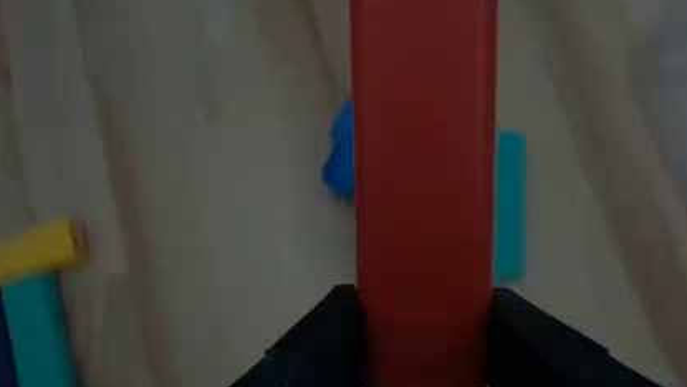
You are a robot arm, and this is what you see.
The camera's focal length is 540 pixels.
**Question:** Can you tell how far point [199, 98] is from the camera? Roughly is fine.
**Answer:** around 0.32 m

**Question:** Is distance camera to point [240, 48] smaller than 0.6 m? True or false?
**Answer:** true

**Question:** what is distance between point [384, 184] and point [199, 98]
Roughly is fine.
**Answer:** around 0.24 m

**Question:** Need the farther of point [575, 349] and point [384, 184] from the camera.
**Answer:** point [384, 184]

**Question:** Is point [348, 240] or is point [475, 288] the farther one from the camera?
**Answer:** point [348, 240]

